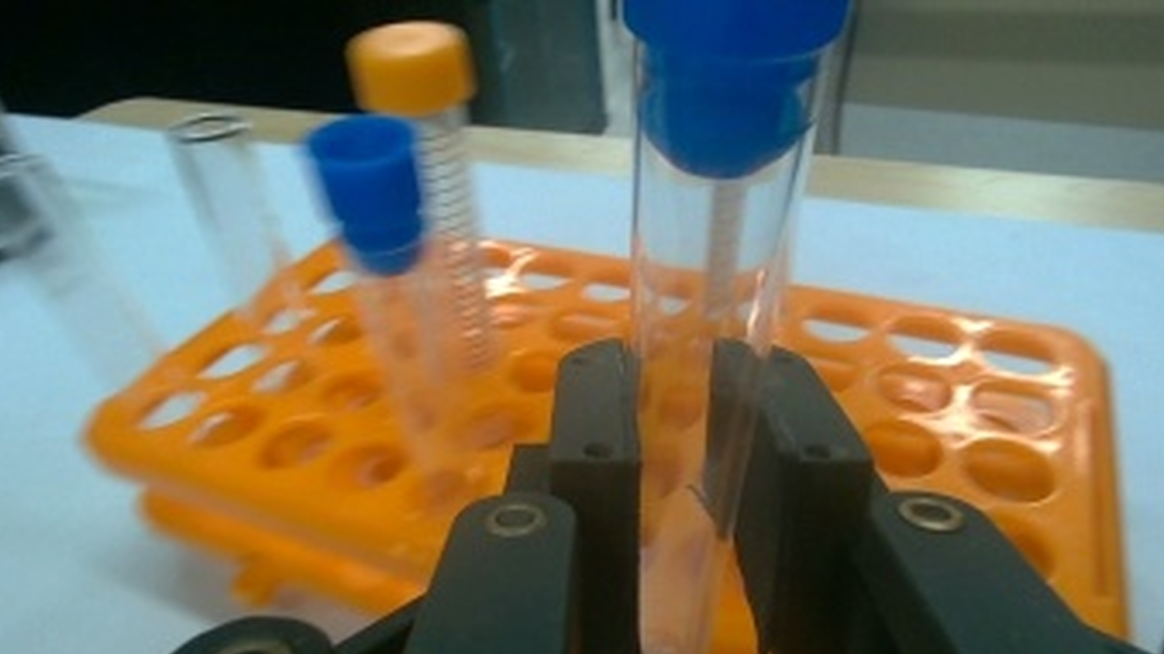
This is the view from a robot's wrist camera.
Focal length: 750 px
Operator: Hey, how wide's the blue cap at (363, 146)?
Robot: 1.3 centimeters
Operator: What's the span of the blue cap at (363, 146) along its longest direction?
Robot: 2.2 centimeters
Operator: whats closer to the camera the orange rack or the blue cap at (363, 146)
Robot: the blue cap
